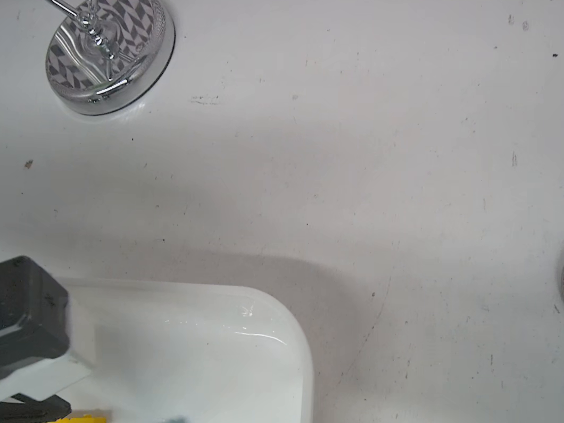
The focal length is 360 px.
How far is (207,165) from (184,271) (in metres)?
0.092

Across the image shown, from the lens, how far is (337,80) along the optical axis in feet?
1.115

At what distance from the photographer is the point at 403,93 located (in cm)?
32.2

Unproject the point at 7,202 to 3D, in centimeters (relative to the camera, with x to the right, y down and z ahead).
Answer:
(-27.0, -0.7, 34.6)

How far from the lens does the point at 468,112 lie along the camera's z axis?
304mm

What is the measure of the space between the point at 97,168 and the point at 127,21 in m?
0.156

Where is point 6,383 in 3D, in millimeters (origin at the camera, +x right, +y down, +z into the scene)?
(-117, 68, 140)

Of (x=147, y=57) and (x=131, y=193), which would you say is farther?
(x=147, y=57)

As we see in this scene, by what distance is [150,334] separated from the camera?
10.52 inches

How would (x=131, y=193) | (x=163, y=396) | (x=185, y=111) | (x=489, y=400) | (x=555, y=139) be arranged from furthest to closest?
(x=185, y=111) → (x=131, y=193) → (x=555, y=139) → (x=163, y=396) → (x=489, y=400)

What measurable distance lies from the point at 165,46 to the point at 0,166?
20.6 cm

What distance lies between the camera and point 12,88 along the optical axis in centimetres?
41.2

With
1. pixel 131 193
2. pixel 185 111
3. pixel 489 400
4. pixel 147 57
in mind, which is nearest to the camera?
pixel 489 400

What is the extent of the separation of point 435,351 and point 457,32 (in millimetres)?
259

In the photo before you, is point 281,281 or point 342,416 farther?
point 281,281

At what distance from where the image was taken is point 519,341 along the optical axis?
0.228 metres

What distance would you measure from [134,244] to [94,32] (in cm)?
22.1

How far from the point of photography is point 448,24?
1.129 feet

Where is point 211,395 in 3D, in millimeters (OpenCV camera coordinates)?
(-51, 124, 242)

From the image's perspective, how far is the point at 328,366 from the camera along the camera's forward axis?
0.784 ft

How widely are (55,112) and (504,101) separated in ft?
1.387

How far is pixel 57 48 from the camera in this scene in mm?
397
